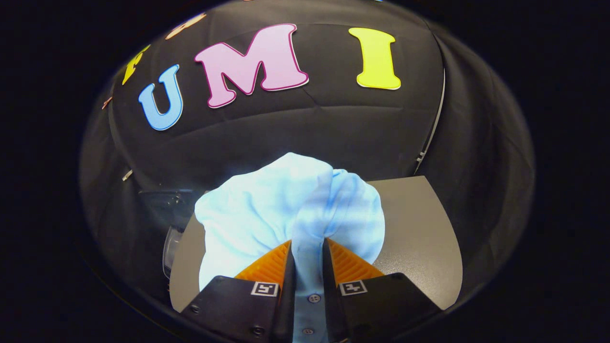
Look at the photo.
I'm trying to tell which is farther from the camera, the spot at pixel (262, 189) or the wrinkled black cloth wall @ (335, 128). Answer in a sentence.

It's the wrinkled black cloth wall @ (335, 128).

Quick one: depth of the spot at pixel (358, 266)? Tell me briefly.

8.6 centimetres.

What's the length of the vector from the spot at pixel (358, 266) to the wrinkled black cloth wall @ (335, 128)? Tell me briefly.

Estimated: 49.1 centimetres.

